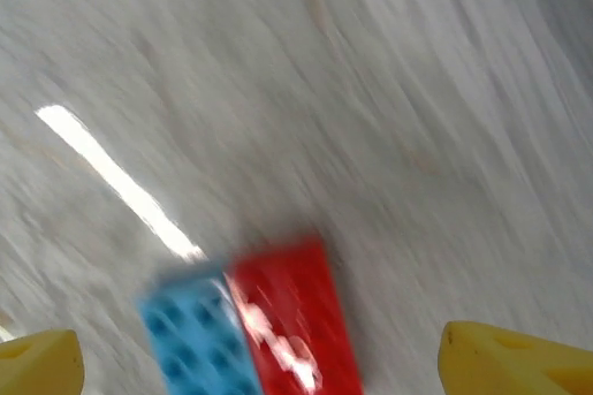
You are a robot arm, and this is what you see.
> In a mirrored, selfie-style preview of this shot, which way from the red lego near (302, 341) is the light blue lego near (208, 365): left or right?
Right
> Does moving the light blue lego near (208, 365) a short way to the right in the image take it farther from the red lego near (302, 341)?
No
